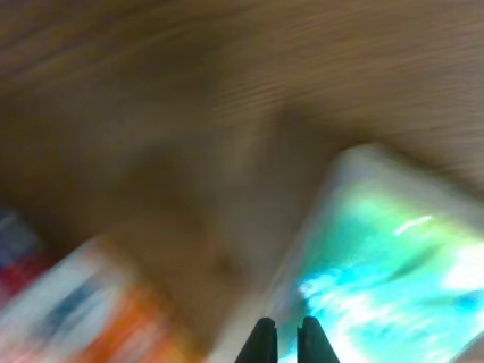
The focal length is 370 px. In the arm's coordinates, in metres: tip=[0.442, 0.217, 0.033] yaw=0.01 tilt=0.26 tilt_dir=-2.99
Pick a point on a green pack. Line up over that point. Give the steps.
Green pack: pixel (409, 284)
Where the gripper would land: (309, 256)
Gap right in the image ≈ 0.031 m
Gap up in the image ≈ 0.011 m (measured parallel to the ground, though from here the point appears below the landing spot)
Image right, in the arm's axes = (cos(yaw), sin(yaw)) = (cos(0.01), sin(0.01)) = (1.000, 0.010)
Image up, in the arm's axes = (-sin(yaw), cos(yaw)) = (-0.010, 1.000)
Move = gap right × image right + gap up × image up = 0.031 × (1.000, 0.010) + 0.011 × (-0.010, 1.000) = (0.031, 0.011) m
New position = tip + move = (0.442, 0.217) + (0.031, 0.011) = (0.473, 0.228) m
Distance to move = √(0.031² + 0.011²) = 0.033 m
Lined up before the move (within 0.02 m)? 0.033 ≥ 0.02, so no
